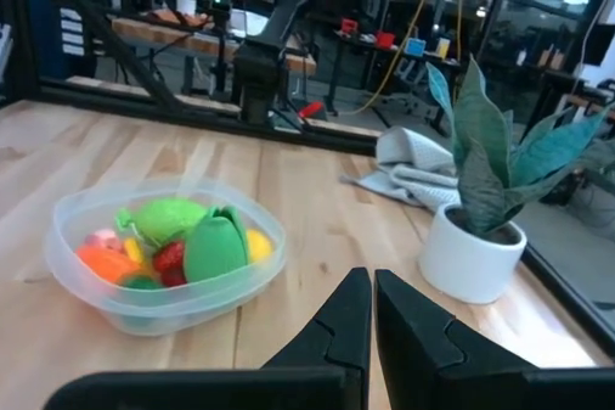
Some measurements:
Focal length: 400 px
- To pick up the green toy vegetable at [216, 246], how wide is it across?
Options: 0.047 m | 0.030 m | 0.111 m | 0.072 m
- 0.047 m
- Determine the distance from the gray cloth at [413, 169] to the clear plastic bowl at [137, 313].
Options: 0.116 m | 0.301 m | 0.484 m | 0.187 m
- 0.484 m
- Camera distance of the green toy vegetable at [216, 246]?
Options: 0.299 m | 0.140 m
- 0.299 m
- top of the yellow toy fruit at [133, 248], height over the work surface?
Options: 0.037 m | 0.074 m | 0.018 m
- 0.037 m
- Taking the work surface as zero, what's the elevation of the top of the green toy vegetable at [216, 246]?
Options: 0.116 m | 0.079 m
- 0.079 m
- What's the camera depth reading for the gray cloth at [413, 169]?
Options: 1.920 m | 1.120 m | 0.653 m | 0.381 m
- 0.653 m
